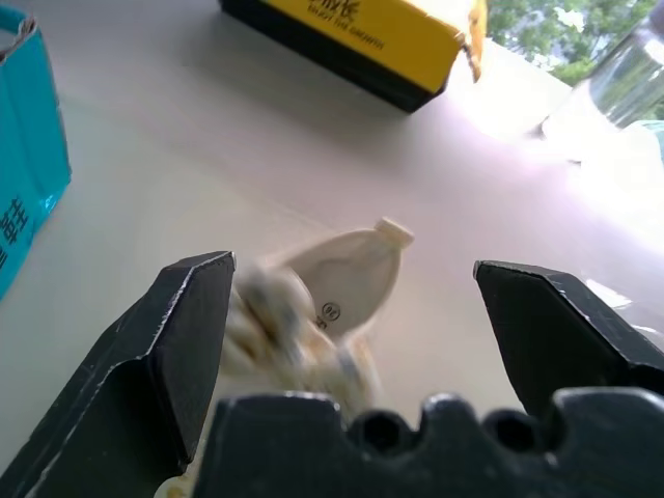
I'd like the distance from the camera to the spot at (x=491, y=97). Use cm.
43.7 centimetres
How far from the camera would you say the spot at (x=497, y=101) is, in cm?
43.8 centimetres
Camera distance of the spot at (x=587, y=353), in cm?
6.5 centimetres
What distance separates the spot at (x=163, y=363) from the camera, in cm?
6.0 centimetres
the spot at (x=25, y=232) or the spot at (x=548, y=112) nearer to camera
the spot at (x=25, y=232)
